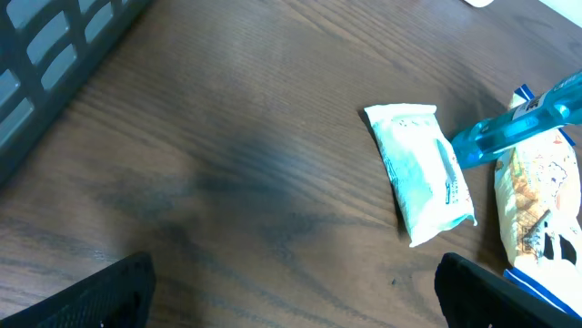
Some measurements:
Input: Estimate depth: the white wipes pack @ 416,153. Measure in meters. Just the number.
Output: 0.241
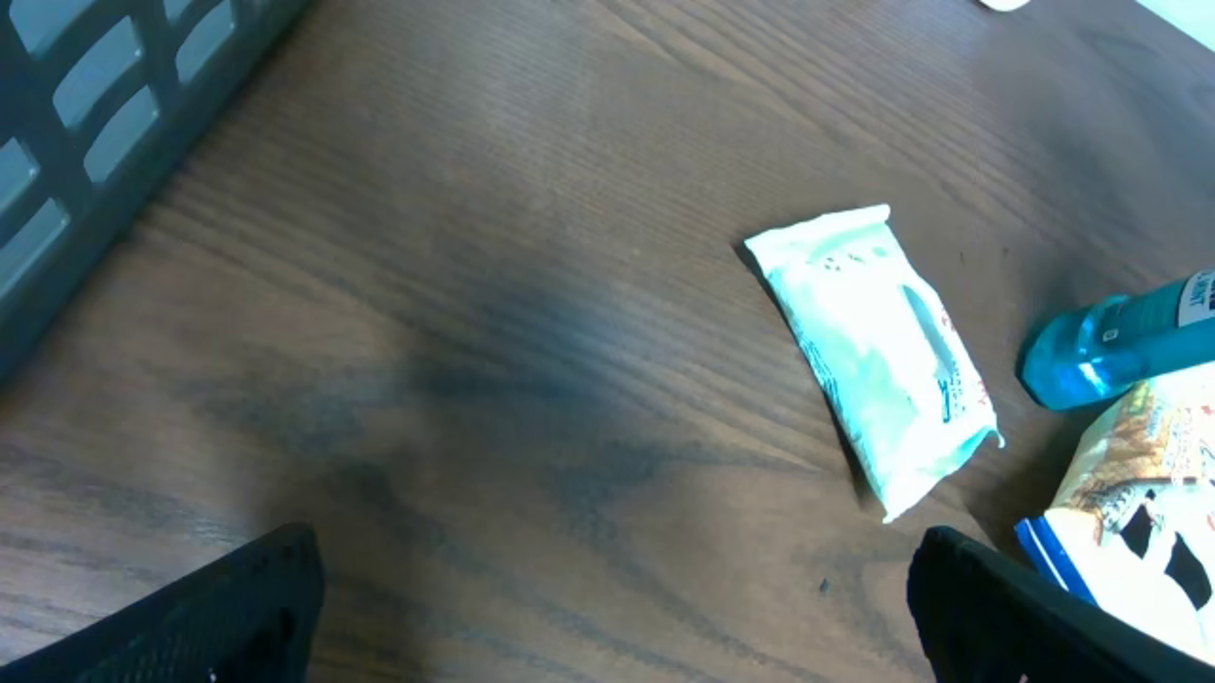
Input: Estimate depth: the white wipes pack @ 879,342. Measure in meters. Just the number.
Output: 0.236
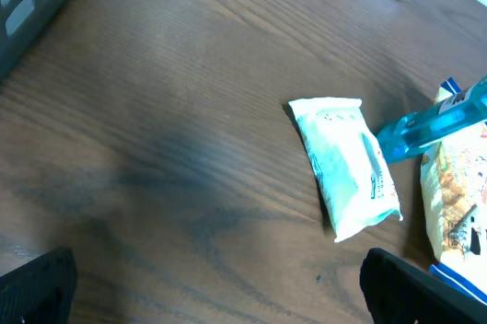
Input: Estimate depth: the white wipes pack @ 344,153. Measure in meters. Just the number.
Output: 0.239
